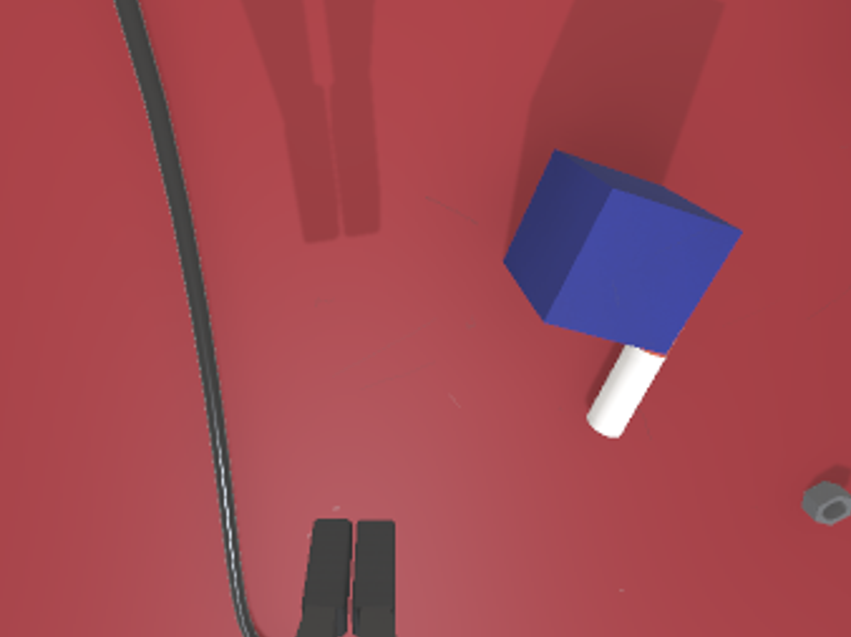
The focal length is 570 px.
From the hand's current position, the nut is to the right.
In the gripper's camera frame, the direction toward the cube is up.
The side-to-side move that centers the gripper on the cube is 0.05 m right.
